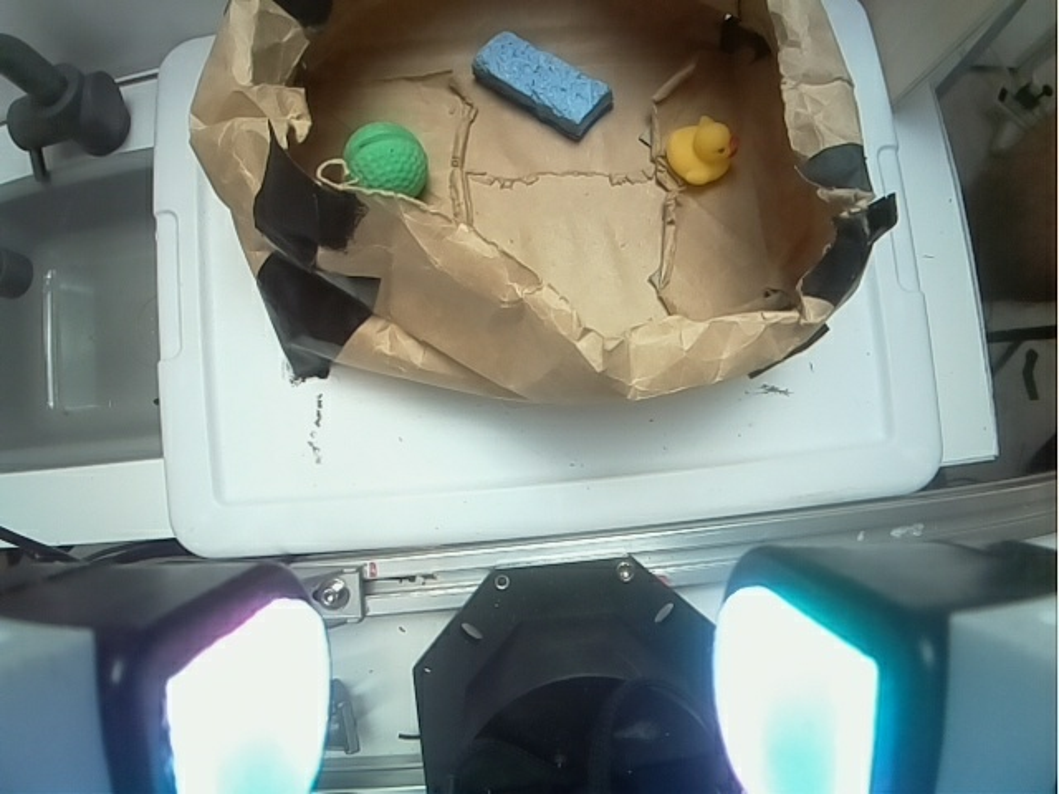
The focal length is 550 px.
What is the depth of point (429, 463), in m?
0.282
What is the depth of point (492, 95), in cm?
29.5
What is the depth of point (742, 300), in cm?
28.3
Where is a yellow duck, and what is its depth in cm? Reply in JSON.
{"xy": [700, 153], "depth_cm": 26.9}
